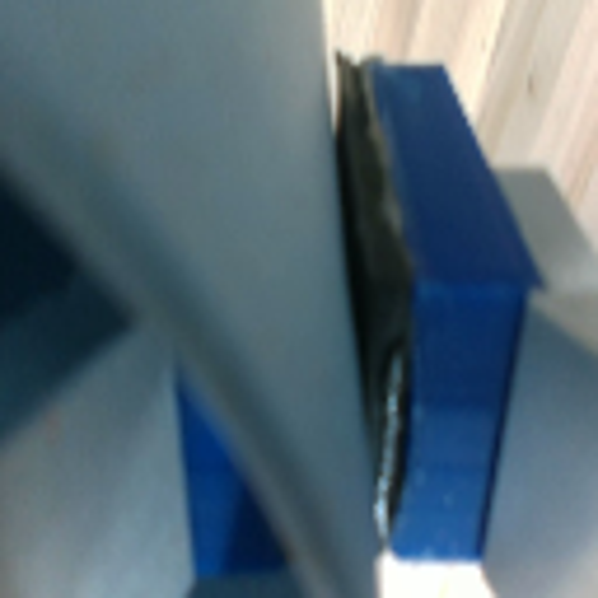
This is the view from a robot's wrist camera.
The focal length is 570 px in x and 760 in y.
Input: How far is the spot at [530, 151] from where the picture was taken?
Options: 309 mm | 498 mm
Output: 498 mm
Input: How far is the spot at [497, 53] from where the picture was taken?
Options: 234 mm | 121 mm | 454 mm | 62 mm
Output: 454 mm
Input: How far is the spot at [530, 142] from where the picture was taken?
Options: 902 mm | 494 mm | 270 mm
Output: 494 mm
Input: How far is the spot at [334, 25] from where the picture was taken?
Options: 1833 mm | 878 mm | 421 mm | 3824 mm
Output: 421 mm
